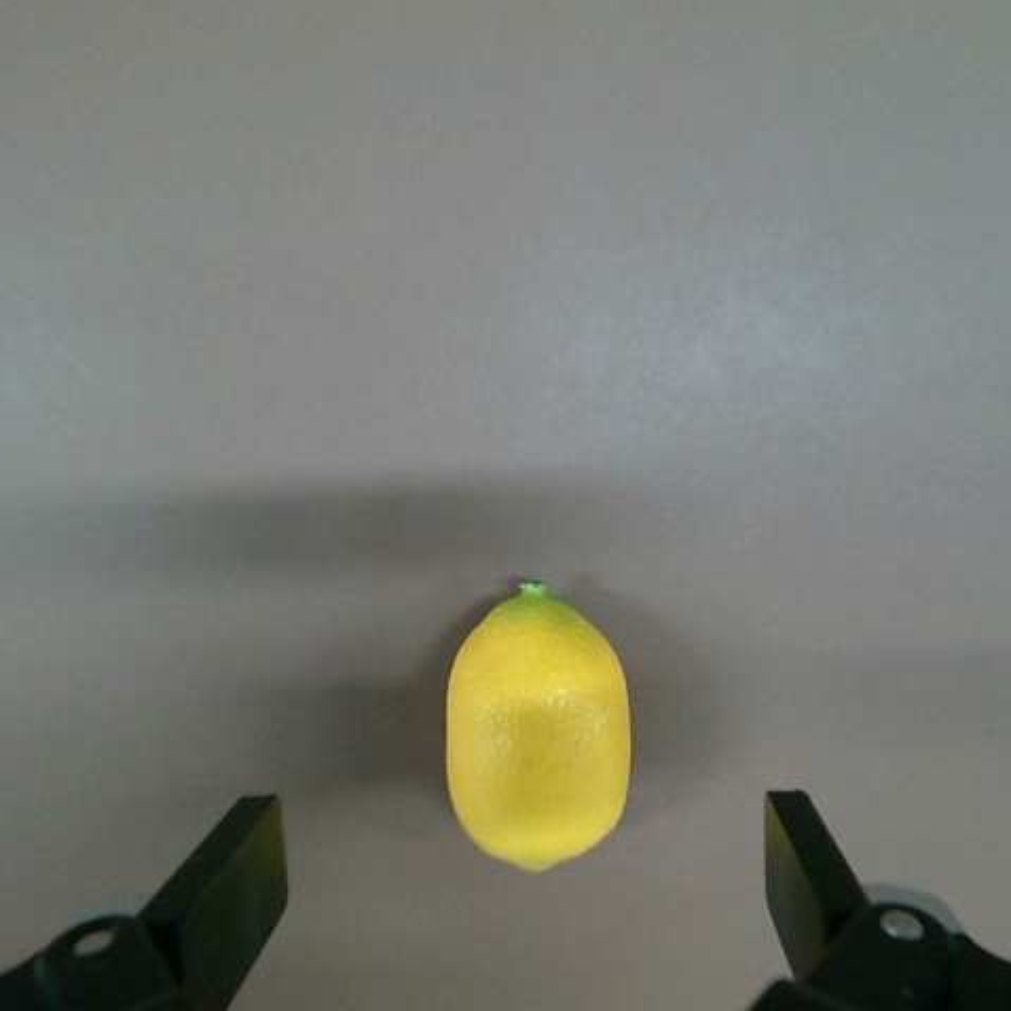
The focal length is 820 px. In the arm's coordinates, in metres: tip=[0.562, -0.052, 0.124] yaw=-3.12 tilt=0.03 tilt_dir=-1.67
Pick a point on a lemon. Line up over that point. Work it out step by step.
Lemon: at (540, 715)
Where the gripper would land: (540, 688)
Offset right in the image ≈ 0.000 m
Offset up in the image ≈ -0.007 m
Image right, in the arm's axes = (cos(yaw), sin(yaw)) = (cos(-3.12), sin(-3.12)) = (-1.000, -0.022)
Image up, in the arm's axes = (-sin(yaw), cos(yaw)) = (0.022, -1.000)
Move = offset right × image right + offset up × image up = 0.000 × (-1.000, -0.022) + (-0.007) × (0.022, -1.000) = (0.000, 0.007) m
Target = tip + move = (0.562, -0.052) + (0.000, 0.007) = (0.562, -0.045) m
Length of the move = √(0.000² + 0.007²) = 0.007 m
Lined up before the move (within 0.02 m)? 0.007 < 0.02, so yes
